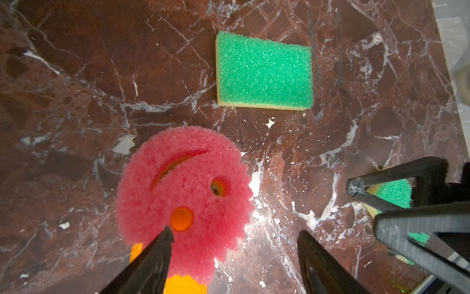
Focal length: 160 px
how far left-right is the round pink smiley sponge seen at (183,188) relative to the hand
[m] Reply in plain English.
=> For the round pink smiley sponge: 0.037 m to the left.
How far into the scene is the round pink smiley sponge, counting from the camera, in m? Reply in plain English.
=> Maybe 0.120 m.
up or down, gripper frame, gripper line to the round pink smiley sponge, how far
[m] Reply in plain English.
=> Just 0.008 m up.
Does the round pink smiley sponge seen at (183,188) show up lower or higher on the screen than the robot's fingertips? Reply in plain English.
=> The round pink smiley sponge seen at (183,188) is higher in the picture.
